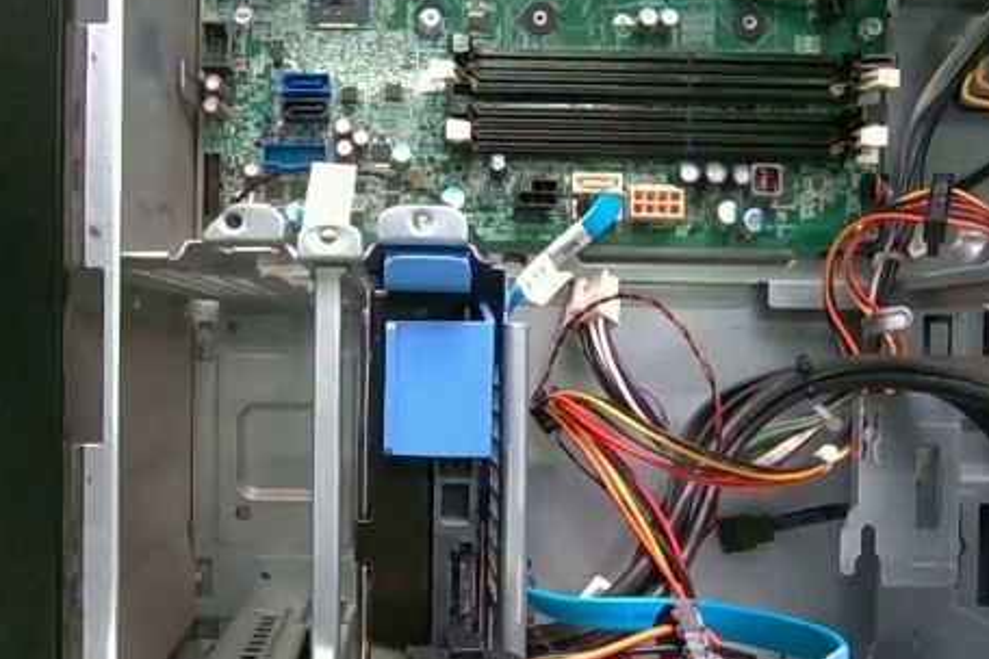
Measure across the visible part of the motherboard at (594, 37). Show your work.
Physical size ≈ 24.5 cm
Edge pixels: (202, 37), (885, 37)
Apparent size = 885 - 202 = 683 px
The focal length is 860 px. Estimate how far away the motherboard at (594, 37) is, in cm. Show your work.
Distance from the camera = focal length × physical size / apparent size = 860 × 24.5 / 683 = 30.8 cm
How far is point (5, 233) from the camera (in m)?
0.15
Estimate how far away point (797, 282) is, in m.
0.31
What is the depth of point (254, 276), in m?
0.22
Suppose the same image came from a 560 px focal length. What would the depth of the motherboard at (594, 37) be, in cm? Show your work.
Distance from the camera = focal length × physical size / apparent size = 560 × 24.5 / 683 = 20.1 cm
